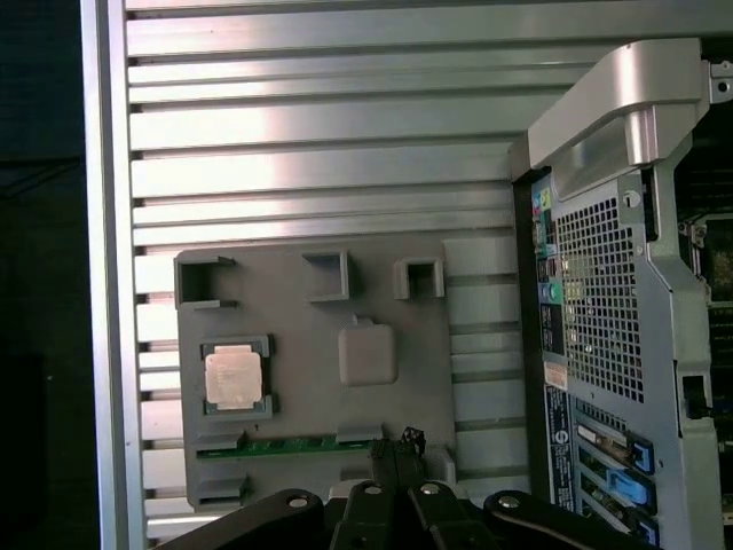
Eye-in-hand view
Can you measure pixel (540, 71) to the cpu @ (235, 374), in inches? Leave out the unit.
13.9

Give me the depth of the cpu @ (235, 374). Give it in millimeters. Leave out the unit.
349

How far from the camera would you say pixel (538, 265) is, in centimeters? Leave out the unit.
35.6

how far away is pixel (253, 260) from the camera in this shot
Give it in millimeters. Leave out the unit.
369

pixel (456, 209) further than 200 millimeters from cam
yes

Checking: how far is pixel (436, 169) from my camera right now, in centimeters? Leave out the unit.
37.9

